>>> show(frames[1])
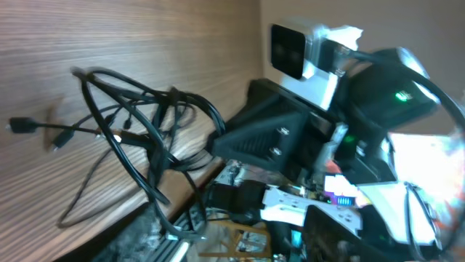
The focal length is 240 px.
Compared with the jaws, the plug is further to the left in the image.
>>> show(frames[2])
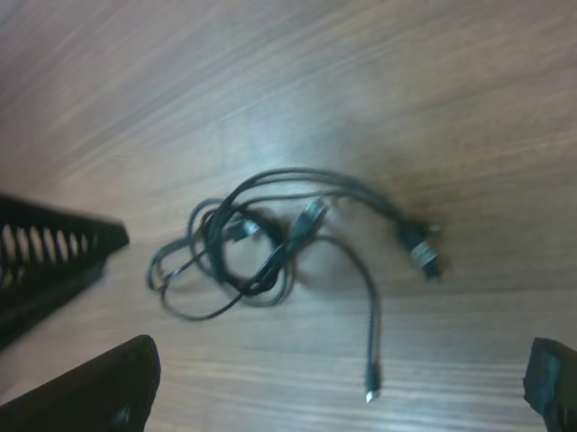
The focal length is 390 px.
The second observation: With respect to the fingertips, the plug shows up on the right side of the frame.
